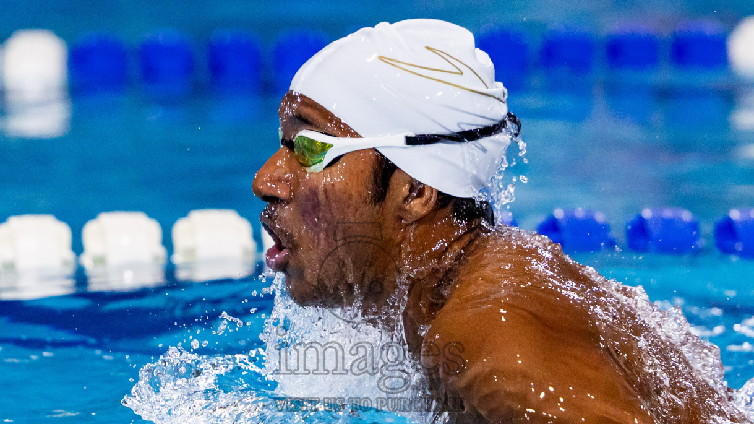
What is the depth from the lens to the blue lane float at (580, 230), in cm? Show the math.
Edges: (536, 231), (610, 229)
True size across the view ≈ 30.6 cm
Size in pixels = √((610 − 536)² + (231 − 229)²) = 74 px
Focal length ≈ 2110 px
Distance from the camera = focal length × true size / size in pixels = 2110 × 30.6 / 74 = 872.5 cm
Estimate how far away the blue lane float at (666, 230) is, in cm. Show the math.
Edges: (626, 230), (699, 230)
True size across the view ≈ 30.9 cm
Size in pixels = 699 − 626 = 73 px
Distance from the camera = focal length × true size / size in pixels = 2110 × 30.9 / 73 = 893.1 cm
